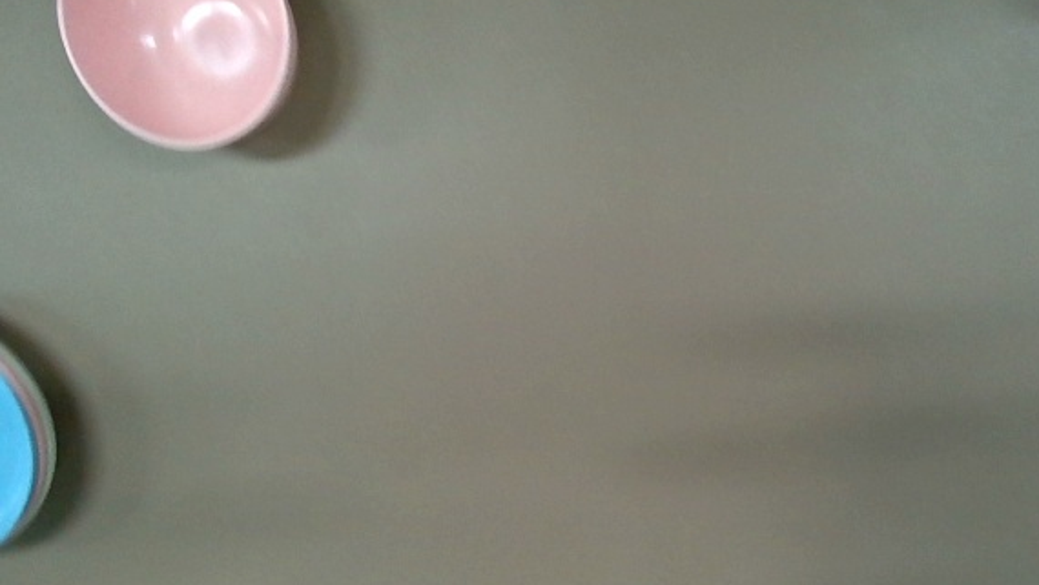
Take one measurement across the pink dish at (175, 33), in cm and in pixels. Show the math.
Real span ≈ 13.8 cm
Opposite edges: (66, 48), (294, 48)
Span in pixels = 294 - 66 = 228 px
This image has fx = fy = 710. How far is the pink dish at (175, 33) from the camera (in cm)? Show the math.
Depth = focal length · real span / span in pixels = 710 · 13.8 / 228 = 43.0 cm
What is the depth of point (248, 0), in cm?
44.6
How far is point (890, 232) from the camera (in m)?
0.488
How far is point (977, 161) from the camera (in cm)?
47.7
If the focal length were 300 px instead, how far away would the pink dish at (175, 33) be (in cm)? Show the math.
Depth = focal length · real span / span in pixels = 300 · 13.8 / 228 = 18.2 cm
